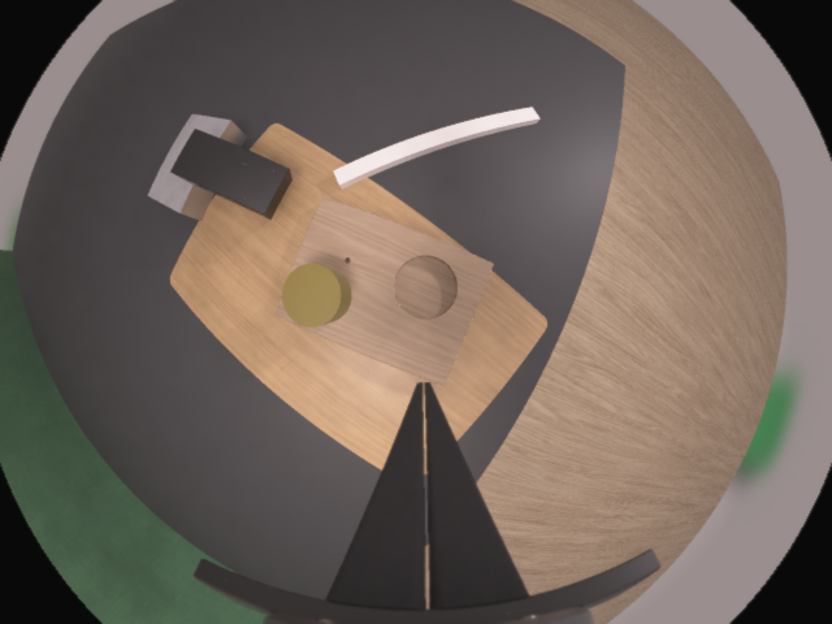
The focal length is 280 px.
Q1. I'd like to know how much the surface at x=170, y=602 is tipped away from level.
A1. 90°

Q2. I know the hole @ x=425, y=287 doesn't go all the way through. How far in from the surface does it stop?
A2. 0.8 cm

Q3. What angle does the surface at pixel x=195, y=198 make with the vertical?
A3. 1°

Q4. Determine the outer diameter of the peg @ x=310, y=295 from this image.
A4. 4.5 cm

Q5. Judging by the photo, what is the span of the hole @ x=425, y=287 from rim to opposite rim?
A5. 5.2 cm

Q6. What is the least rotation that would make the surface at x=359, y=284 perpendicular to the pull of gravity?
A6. 0°

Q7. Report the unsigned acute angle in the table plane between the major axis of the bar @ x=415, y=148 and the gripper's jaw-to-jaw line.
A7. 23°

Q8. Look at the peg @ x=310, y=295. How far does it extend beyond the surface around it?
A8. 3.7 cm

